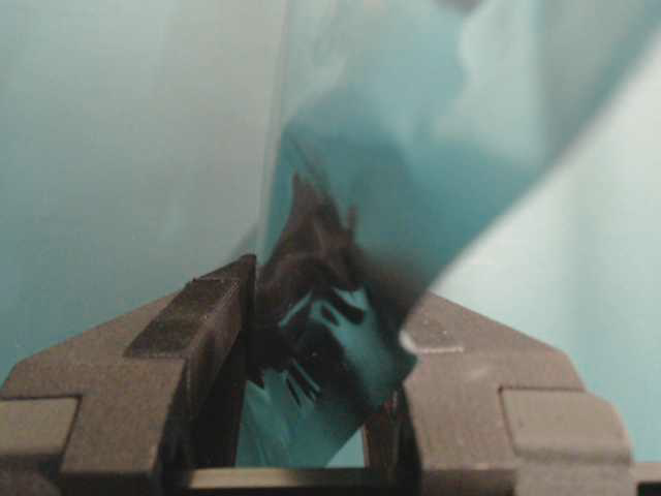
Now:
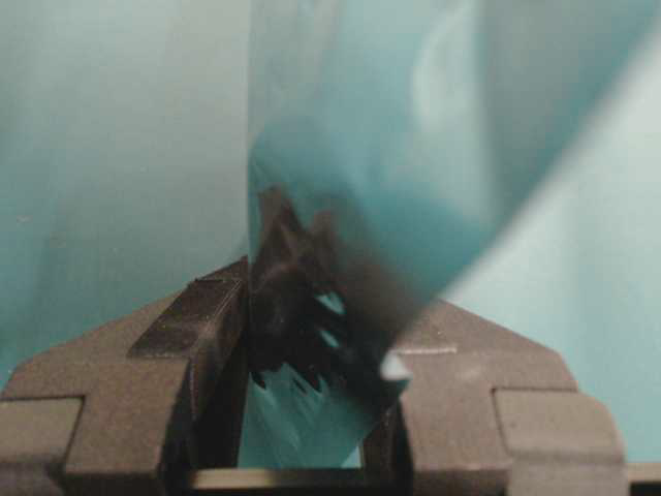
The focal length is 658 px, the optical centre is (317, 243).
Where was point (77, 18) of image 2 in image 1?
[123, 13]
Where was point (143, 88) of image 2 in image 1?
[182, 85]
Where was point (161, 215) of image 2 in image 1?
[192, 205]
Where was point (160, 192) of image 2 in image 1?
[193, 183]
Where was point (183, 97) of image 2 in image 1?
[220, 98]
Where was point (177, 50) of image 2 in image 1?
[216, 54]
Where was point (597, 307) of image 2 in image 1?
[595, 332]
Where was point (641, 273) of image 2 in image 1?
[636, 305]
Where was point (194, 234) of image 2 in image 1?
[223, 225]
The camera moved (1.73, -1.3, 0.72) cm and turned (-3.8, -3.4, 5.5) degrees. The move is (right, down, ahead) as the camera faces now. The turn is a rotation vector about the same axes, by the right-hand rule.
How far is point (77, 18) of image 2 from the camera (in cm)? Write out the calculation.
Match in image 1: (123, 13)
Lens distortion: small
Corrected for the turn = (123, 13) rotated by (3.8, 3.4, -5.5) degrees = (137, -15)
Parallax in x = 137 - 77 = 60 px
Pixels from centre = 137 - 317 = -180 px
Depth = (focal length * move right - pixels from centre * move ahead) / parallax = (658 * 1.73 - (-180) * 0.72) / 60 = (1138.34 - (-129.6)) / 60 = 1267.94 / 60 = 21.1 cm
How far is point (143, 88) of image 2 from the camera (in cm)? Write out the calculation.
Match in image 1: (182, 85)
Lens distortion: small
Corrected for the turn = (182, 85) rotated by (3.8, 3.4, -5.5) degrees = (204, 52)
Parallax in x = 204 - 143 = 61 px
Pixels from centre = 204 - 317 = -113 px
Depth = (focal length * move right - pixels from centre * move ahead) / parallax = (658 * 1.73 - (-113) * 0.72) / 61 = (1138.34 - (-81.36)) / 61 = 1219.7 / 61 = 20.0 cm
